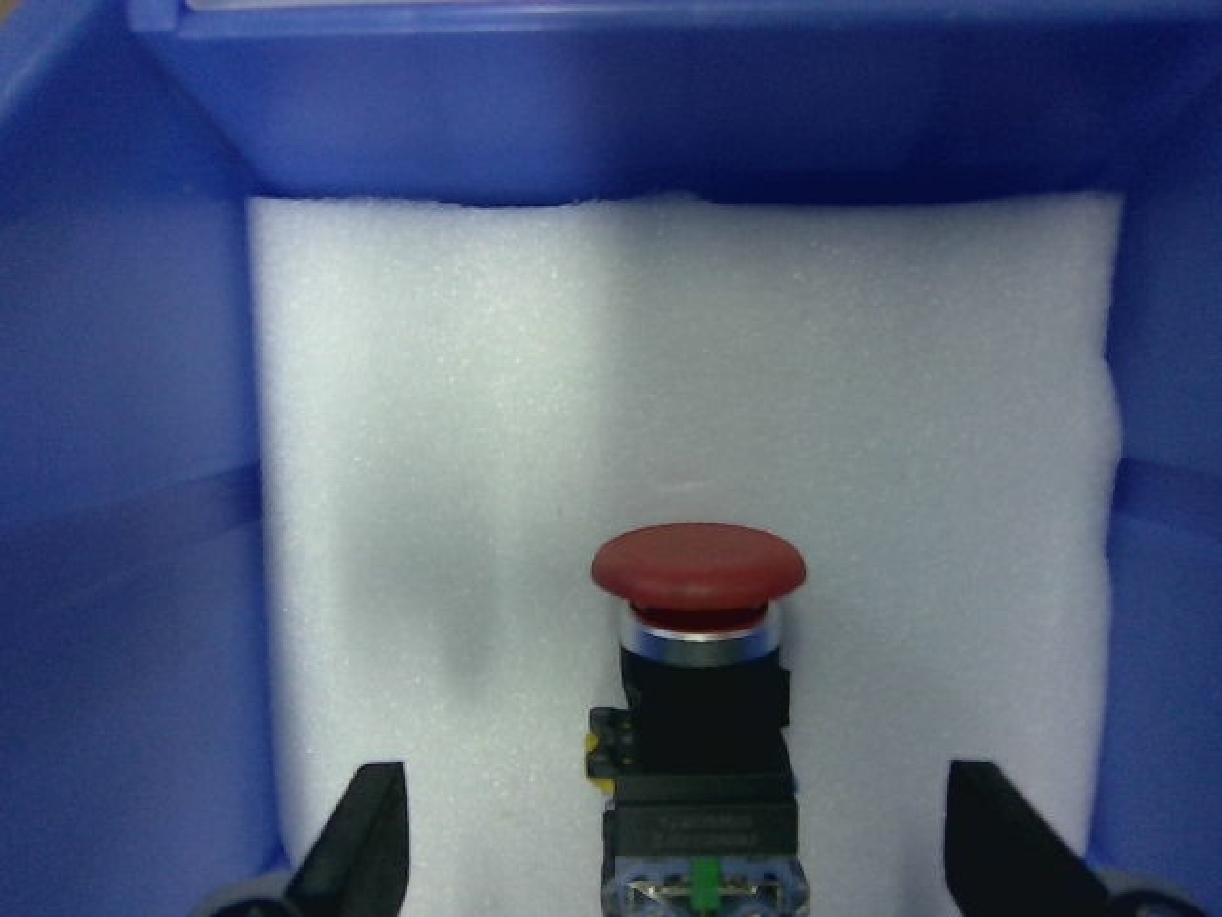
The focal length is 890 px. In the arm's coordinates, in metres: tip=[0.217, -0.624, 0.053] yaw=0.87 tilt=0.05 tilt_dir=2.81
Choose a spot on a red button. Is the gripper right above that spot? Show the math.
Red button: at (697, 568)
Going straight down, the gripper lands at: (684, 779)
Offset right in the image ≈ 0.001 m
Offset up in the image ≈ 0.040 m
Image right, in the arm's axes = (cos(yaw), sin(yaw)) = (cos(0.87), sin(0.87)) = (0.645, 0.764)
Image up, in the arm's axes = (-sin(yaw), cos(yaw)) = (-0.764, 0.645)
Move = offset right × image right + offset up × image up = 0.001 × (0.645, 0.764) + 0.040 × (-0.764, 0.645) = (-0.030, 0.027) m
Target = tip + move = (0.217, -0.624) + (-0.030, 0.027) = (0.187, -0.597) m
Distance to move = √((-0.030)² + 0.027²) = 0.040 m
Lined up (within 0.02 m)? 0.040 ≥ 0.02, so no
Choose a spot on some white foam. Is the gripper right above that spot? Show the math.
White foam: at (503, 390)
Going straight down, the gripper lands at: (684, 779)
Offset right in the image ≈ -0.035 m
Offset up in the image ≈ 0.071 m
Image right, in the arm's axes = (cos(yaw), sin(yaw)) = (cos(0.87), sin(0.87)) = (0.645, 0.764)
Image up, in the arm's axes = (-sin(yaw), cos(yaw)) = (-0.764, 0.645)
Move = offset right × image right + offset up × image up = -0.035 × (0.645, 0.764) + 0.071 × (-0.764, 0.645) = (-0.077, 0.019) m
Target = tip + move = (0.217, -0.624) + (-0.077, 0.019) = (0.140, -0.605) m
Distance to move = √((-0.077)² + 0.019²) = 0.079 m
Lined up (within 0.02 m)? 0.079 ≥ 0.02, so no
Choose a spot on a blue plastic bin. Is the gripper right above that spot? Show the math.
Blue plastic bin: at (149, 113)
Going straight down, the gripper lands at: (684, 779)
Offset right in the image ≈ -0.085 m
Offset up in the image ≈ 0.116 m
Image right, in the arm's axes = (cos(yaw), sin(yaw)) = (cos(0.87), sin(0.87)) = (0.645, 0.764)
Image up, in the arm's axes = (-sin(yaw), cos(yaw)) = (-0.764, 0.645)
Move = offset right × image right + offset up × image up = -0.085 × (0.645, 0.764) + 0.116 × (-0.764, 0.645) = (-0.143, 0.010) m
Target = tip + move = (0.217, -0.624) + (-0.143, 0.010) = (0.074, -0.614) m
Distance to move = √((-0.143)² + 0.010²) = 0.143 m
Lined up (within 0.02 m)? 0.143 ≥ 0.02, so no
